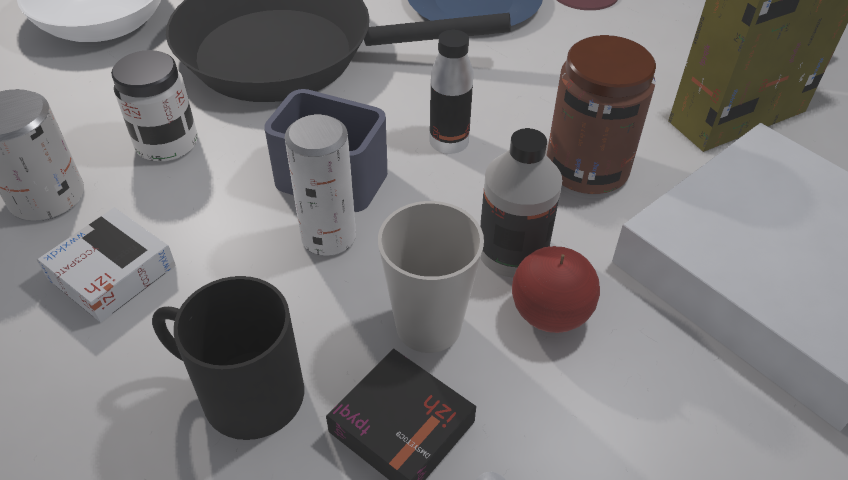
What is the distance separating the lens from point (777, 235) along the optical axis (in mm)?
687

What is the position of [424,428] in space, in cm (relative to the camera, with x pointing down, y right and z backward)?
(14.3, 0.0, -58.5)

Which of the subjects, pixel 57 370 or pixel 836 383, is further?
pixel 57 370

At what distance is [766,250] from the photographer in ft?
2.21

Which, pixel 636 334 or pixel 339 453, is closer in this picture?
pixel 339 453

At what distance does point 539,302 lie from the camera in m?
0.64

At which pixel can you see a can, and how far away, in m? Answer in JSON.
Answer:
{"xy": [35, 159], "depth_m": 0.708}

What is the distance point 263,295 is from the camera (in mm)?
593

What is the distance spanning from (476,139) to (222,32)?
1.214 feet

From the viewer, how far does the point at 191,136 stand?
818 millimetres

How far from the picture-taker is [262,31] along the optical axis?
3.210ft

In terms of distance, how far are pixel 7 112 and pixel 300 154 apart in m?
0.29

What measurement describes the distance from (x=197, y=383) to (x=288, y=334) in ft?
0.25

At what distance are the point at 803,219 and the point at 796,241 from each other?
0.03 metres

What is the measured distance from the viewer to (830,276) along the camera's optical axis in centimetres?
65.6

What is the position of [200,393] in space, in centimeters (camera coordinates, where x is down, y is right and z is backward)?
(11.4, -16.6, -57.3)

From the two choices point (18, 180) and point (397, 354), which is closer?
point (397, 354)

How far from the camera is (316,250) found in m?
0.72
